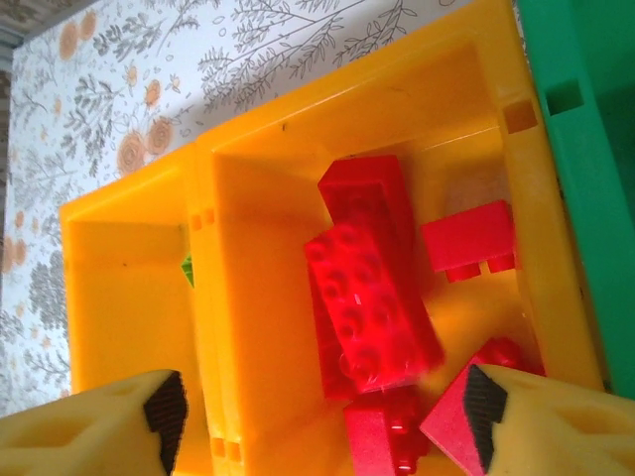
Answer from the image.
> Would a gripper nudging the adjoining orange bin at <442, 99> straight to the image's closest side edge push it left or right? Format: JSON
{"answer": "right"}
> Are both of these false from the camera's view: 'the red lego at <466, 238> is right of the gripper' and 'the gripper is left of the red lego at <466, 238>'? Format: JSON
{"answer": "no"}
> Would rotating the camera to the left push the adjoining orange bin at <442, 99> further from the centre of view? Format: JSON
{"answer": "yes"}
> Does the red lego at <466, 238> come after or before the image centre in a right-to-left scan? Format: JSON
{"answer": "before"}
